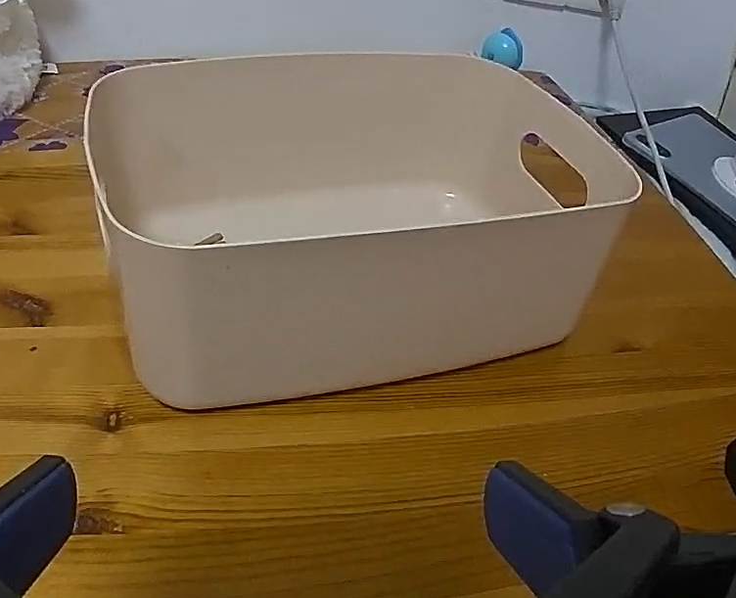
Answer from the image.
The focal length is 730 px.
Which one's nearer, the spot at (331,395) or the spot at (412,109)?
I'd say the spot at (331,395).

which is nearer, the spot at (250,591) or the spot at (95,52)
The spot at (250,591).

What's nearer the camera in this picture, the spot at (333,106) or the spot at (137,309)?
The nearer one is the spot at (137,309).

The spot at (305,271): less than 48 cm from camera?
Yes.

